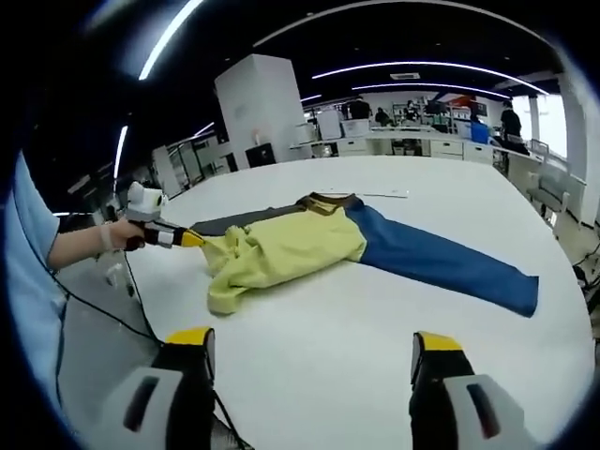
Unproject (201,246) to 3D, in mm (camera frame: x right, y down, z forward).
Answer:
(-217, 10, 352)

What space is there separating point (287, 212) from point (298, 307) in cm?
31.6

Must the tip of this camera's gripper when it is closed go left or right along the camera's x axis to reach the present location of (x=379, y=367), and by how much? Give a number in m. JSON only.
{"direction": "right", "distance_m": 0.058}

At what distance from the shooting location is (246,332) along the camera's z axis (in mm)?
231

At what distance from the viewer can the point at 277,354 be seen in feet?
0.647

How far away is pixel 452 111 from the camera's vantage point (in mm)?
3533

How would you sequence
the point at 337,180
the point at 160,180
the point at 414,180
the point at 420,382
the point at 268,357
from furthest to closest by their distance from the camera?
the point at 160,180, the point at 337,180, the point at 414,180, the point at 268,357, the point at 420,382

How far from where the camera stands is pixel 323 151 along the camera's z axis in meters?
3.112

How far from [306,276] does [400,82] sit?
6.581 meters

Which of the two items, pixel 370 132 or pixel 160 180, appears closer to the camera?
pixel 370 132

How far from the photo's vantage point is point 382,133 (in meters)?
2.314

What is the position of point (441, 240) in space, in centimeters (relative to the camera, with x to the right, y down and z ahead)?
(23.1, -0.1, 29.5)

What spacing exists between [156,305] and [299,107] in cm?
360.4

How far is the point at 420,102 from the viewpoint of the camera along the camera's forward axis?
13.435ft

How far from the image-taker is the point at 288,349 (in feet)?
0.663

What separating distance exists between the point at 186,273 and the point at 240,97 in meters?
3.213

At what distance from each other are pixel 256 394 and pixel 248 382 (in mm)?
17

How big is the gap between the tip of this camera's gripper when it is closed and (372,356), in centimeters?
9.6

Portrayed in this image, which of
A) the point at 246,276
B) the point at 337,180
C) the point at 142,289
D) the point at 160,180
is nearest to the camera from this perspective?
the point at 246,276

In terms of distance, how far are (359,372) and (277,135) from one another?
3.054 metres

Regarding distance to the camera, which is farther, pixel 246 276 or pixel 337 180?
pixel 337 180

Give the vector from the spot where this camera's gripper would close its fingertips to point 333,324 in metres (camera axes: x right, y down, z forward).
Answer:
(0.016, 0.045, 0.093)

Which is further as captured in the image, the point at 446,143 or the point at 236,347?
the point at 446,143

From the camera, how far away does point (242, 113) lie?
2.551m

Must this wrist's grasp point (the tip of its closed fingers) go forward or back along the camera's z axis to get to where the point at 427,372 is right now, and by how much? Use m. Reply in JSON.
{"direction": "back", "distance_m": 0.068}

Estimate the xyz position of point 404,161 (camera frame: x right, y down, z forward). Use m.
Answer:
(0.443, -0.373, 0.803)

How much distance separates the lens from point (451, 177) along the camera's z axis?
1.812 feet
